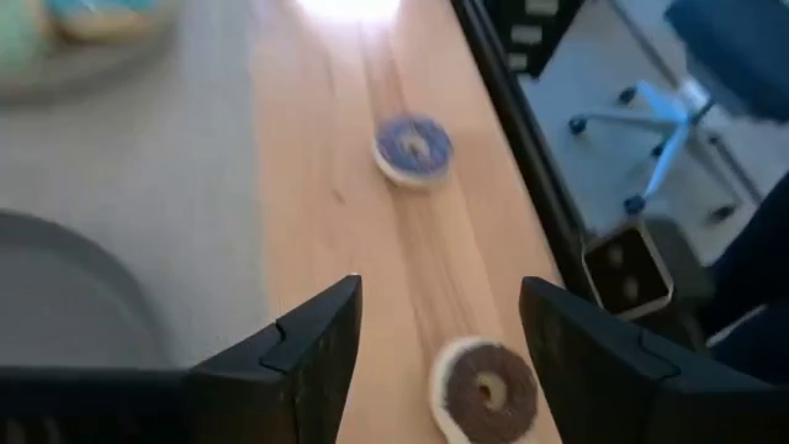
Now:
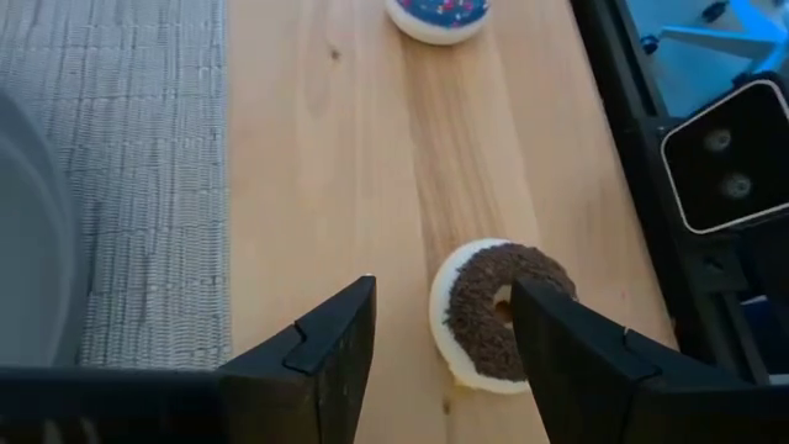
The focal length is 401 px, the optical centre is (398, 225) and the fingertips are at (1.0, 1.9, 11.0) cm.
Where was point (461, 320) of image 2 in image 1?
[456, 405]
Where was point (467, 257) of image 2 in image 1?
[453, 352]
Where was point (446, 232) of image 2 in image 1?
[435, 333]
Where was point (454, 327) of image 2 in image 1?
[450, 410]
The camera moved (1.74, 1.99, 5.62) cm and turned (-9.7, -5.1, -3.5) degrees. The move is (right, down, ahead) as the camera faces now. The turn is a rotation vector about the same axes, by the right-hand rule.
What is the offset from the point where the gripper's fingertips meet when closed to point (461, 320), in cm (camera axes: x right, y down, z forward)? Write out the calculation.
Same point in image 1: (456, 405)
Lens distortion: small
Corrected for the turn = (456, 405) rotated by (9.7, 5.1, 3.5) degrees = (480, 335)
Disparity in x = 480 - 461 = 19 px
Pixels from centre = 480 - 398 = 82 px
Depth = (focal length × move right - pixels from centre × move ahead) / disparity = (401 × 1.74 - 82 × 5.62) / 19 = (697.74 - 460.84) / 19 = 236.9 / 19 = 12.5 cm
Right of the camera = (x - centre x) × depth / focal length = (461 - 398) × 12.5 / 401 = 2.0 cm
Down from the camera = (y - centre y) × depth / focal length = (320 - 225) × 12.5 / 401 = 3.0 cm
From the fingertips = (right, down, depth) - fingertips = (2.0, 3.0, 12.5) - (1.0, 1.9, 11.0) = (1.0, 1.1, 1.5) cm
Would the fingertips close on that exact spot? maybe
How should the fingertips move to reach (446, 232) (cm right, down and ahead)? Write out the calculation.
Same point in image 1: (435, 333)
Lens distortion: small
Corrected for the turn = (435, 333) rotated by (9.7, 5.1, 3.5) degrees = (465, 267)
Disparity in y = 267 - 232 = 35 px
Pixels from centre = 267 - 225 = 42 px
Depth = (focal length × move down - pixels from centre × move ahead) / disparity = (401 × 1.99 - 42 × 5.62) / 35 = (797.99 - 236.04) / 35 = 561.95 / 35 = 16.1 cm
Right of the camera = (x - centre x) × depth / focal length = (446 - 398) × 16.1 / 401 = 1.9 cm
Down from the camera = (y - centre y) × depth / focal length = (232 - 225) × 16.1 / 401 = 0.3 cm
From the fingertips = (right, down, depth) - fingertips = (1.9, 0.3, 16.1) - (1.0, 1.9, 11.0) = (0.9, -1.6, 5.1) cm
Would the fingertips close on that exact spot? no
